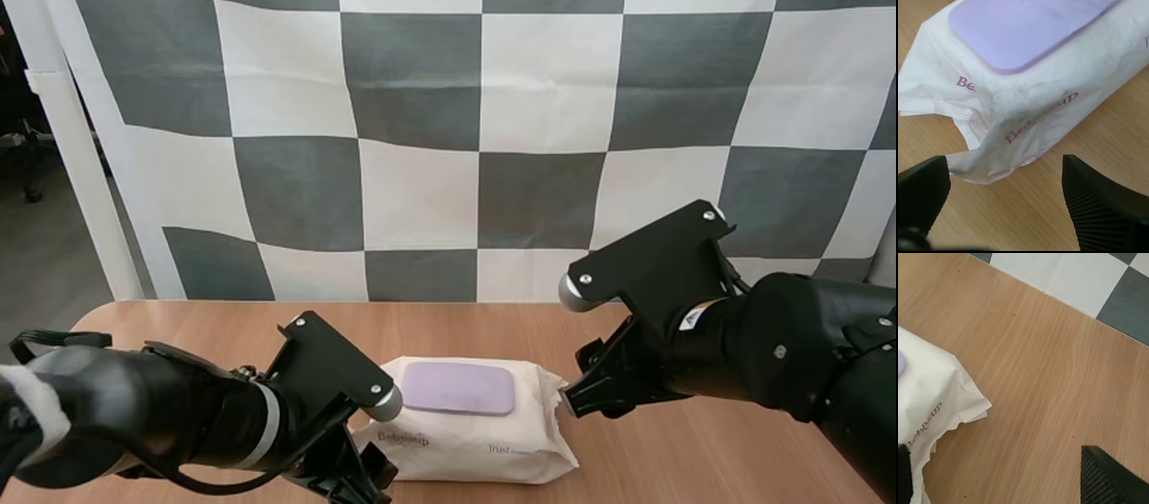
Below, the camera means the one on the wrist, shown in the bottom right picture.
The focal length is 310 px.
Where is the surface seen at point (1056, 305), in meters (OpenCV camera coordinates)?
(0.043, -0.095, 0.399)

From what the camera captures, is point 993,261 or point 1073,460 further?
point 993,261

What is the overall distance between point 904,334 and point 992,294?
0.534ft

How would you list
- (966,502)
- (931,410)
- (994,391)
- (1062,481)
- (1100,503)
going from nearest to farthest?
(1100,503) < (931,410) < (966,502) < (1062,481) < (994,391)

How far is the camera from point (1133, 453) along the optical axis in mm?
321

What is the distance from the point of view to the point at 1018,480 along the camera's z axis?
275 millimetres

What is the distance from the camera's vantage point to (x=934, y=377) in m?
0.23

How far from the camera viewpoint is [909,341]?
237 millimetres

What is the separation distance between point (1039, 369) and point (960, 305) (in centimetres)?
11.7

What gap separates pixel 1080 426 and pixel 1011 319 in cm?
14.6

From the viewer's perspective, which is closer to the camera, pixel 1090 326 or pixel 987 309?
pixel 987 309

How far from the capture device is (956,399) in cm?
24.6

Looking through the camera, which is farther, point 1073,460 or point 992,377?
point 992,377

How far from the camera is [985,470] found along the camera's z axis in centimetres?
27.1

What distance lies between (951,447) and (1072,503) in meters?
0.12

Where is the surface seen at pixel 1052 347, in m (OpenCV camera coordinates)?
(0.034, -0.037, 0.362)

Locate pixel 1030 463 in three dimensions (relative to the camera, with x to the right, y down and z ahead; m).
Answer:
(0.007, 0.078, 0.286)

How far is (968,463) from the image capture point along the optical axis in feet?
0.89

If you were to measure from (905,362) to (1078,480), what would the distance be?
0.18m

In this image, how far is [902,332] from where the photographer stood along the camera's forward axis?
240mm

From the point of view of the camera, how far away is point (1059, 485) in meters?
0.28

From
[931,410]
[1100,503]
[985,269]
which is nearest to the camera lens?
[1100,503]

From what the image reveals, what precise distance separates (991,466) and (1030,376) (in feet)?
0.34
